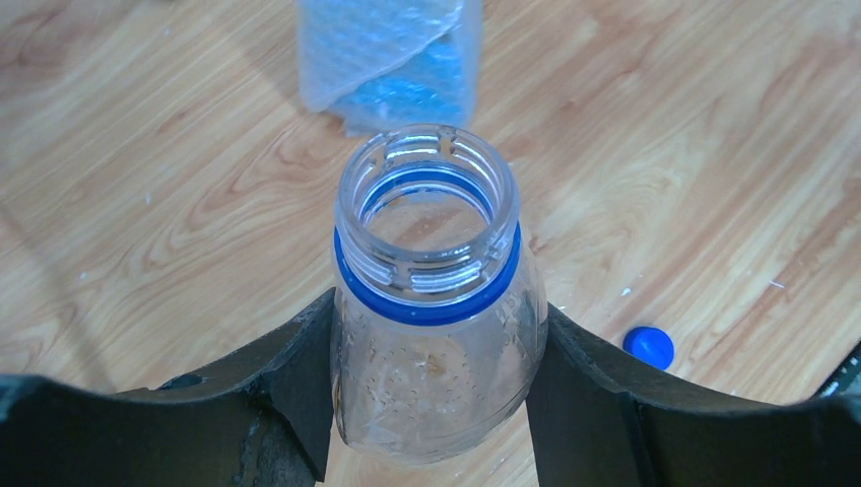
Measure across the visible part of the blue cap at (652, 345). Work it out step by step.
Real span ≈ 3.2 cm
Endpoints: (627, 333), (673, 356)
Apparent span = √((673 − 627)² + (356 − 333)²) = 51 px
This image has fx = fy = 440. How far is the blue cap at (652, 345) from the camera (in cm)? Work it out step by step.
Distance = focal length × real span / apparent span = 440 × 3.2 / 51 = 27.6 cm
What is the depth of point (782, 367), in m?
0.298
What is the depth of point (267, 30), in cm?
32.1
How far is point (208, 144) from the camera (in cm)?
30.6
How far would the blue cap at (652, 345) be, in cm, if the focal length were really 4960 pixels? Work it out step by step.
Distance = focal length × real span / apparent span = 4960 × 3.2 / 51 = 311.2 cm
